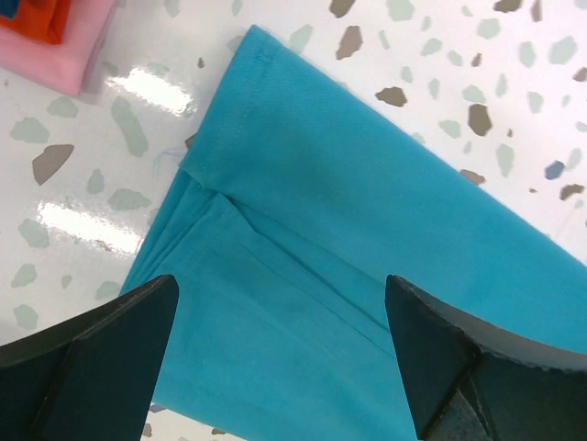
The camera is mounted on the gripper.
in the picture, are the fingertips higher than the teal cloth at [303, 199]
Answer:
No.
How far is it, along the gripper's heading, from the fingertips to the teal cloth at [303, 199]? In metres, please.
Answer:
0.074 m.
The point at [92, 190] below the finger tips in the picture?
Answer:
No.
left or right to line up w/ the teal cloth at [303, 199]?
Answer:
Right.
